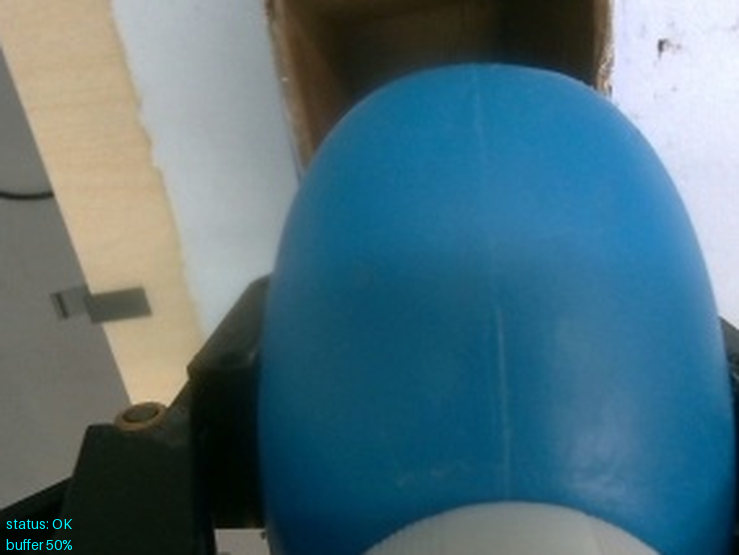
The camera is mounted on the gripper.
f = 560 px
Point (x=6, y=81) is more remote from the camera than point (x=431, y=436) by 0.934 metres.
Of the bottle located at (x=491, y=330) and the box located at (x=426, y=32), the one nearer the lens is the bottle.
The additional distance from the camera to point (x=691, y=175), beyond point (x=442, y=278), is 0.260 metres.
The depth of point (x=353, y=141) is 0.083 metres.
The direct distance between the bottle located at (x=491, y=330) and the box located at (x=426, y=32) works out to 0.287 metres.
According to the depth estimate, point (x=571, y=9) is 0.188 metres from the camera.
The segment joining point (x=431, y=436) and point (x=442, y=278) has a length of 0.019 metres.
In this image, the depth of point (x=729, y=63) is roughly 0.308 metres.
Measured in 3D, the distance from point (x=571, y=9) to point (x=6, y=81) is 1.084 metres.
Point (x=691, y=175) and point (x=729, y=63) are 0.064 metres apart.
